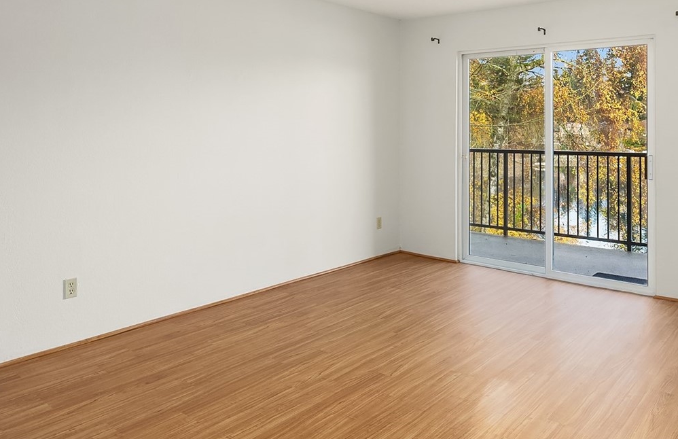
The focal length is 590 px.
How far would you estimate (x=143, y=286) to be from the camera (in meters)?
4.06

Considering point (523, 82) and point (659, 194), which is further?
point (523, 82)

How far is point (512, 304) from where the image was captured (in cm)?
428

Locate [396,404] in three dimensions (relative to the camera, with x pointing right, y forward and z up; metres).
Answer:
(0.28, 2.77, -0.87)

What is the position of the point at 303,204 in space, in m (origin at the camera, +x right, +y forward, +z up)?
(-0.29, 5.15, 0.14)

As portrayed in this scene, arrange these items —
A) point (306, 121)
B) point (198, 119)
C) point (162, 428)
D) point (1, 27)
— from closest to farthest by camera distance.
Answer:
point (162, 428) < point (1, 27) < point (198, 119) < point (306, 121)

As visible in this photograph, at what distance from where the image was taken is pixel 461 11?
5.36 m

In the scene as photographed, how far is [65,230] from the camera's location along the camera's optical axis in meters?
3.66

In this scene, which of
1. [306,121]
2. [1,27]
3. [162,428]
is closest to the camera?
[162,428]

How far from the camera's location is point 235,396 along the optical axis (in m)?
2.94

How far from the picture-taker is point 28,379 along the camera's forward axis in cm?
324

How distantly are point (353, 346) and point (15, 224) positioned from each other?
201 centimetres

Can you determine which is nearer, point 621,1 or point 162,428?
point 162,428

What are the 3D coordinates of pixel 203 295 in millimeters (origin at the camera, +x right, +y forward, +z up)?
(-972, 4425, -550)

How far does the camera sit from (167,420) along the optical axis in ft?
8.93

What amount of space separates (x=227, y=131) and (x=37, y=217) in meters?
1.45

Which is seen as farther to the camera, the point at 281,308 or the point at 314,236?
the point at 314,236

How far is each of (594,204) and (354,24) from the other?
273 centimetres

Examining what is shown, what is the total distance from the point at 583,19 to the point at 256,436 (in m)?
4.04

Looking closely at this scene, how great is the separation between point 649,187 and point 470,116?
188 centimetres

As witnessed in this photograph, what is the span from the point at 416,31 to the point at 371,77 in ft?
2.24

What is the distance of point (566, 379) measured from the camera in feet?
9.66

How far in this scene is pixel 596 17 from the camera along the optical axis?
14.9 feet
